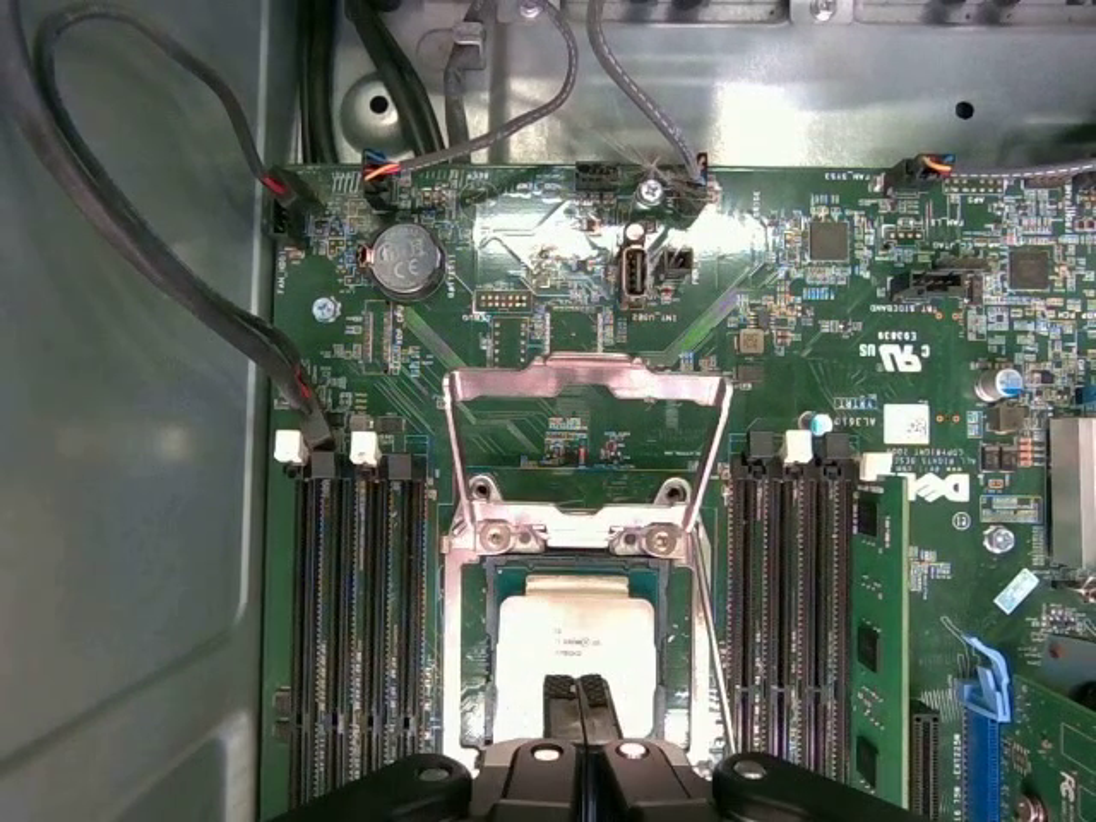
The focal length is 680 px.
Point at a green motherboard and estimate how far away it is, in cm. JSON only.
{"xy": [865, 312], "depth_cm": 19.5}
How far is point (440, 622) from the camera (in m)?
0.193
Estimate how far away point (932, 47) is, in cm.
21.2
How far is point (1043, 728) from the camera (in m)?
0.164
